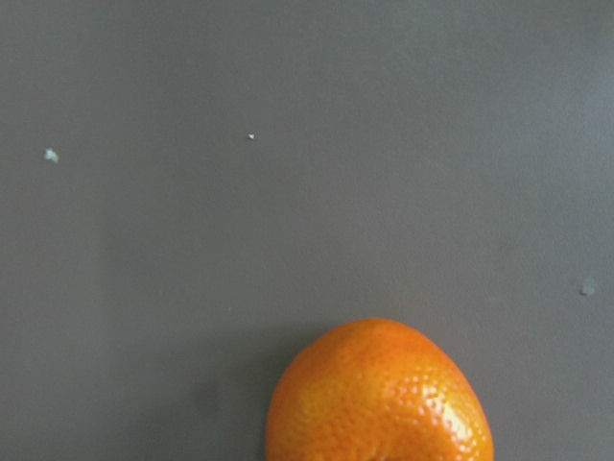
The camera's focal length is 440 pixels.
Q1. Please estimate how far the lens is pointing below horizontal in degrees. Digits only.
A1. 86

